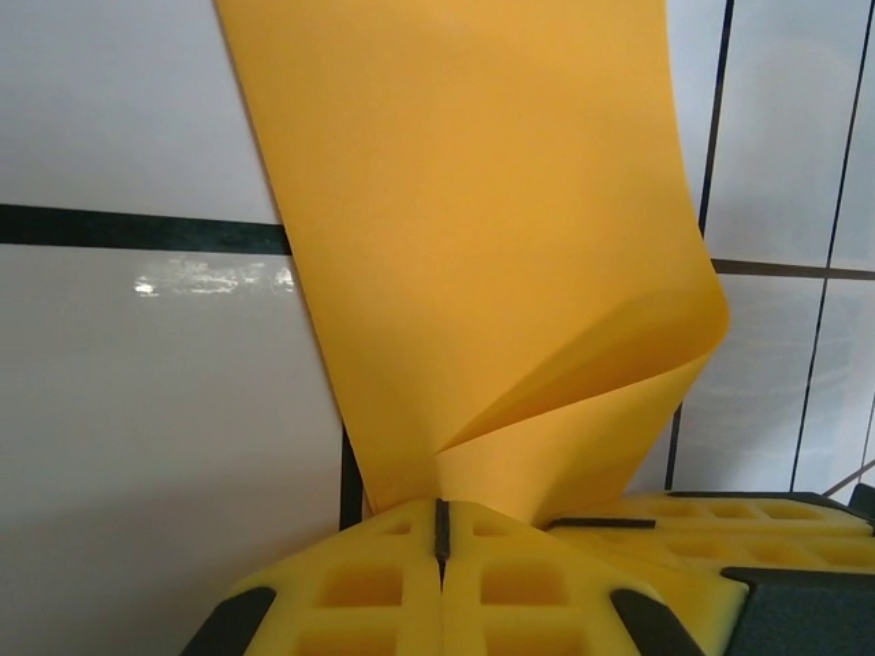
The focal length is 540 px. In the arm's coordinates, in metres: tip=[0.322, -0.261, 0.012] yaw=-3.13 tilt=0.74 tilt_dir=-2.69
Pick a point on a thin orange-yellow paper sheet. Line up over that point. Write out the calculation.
Thin orange-yellow paper sheet: at (472, 156)
Going straight down, the gripper lands at: (428, 519)
Error right in the picture ≈ 0.008 m
Error up in the picture ≈ 0.063 m
Picture right, in the arm's axes = (cos(yaw), sin(yaw)) = (cos(-3.13), sin(-3.13)) = (-1.000, -0.012)
Picture up, in the arm's axes = (-sin(yaw), cos(yaw)) = (0.012, -1.000)
Move = error right × picture right + error up × picture up = 0.008 × (-1.000, -0.012) + 0.063 × (0.012, -1.000) = (-0.007, -0.063) m
Goal = tip + move = (0.322, -0.261) + (-0.007, -0.063) = (0.315, -0.324) m
Distance to move = √((-0.007)² + (-0.063)²) = 0.063 m
Lined up before moving (within 0.02 m)? 0.063 ≥ 0.02, so no
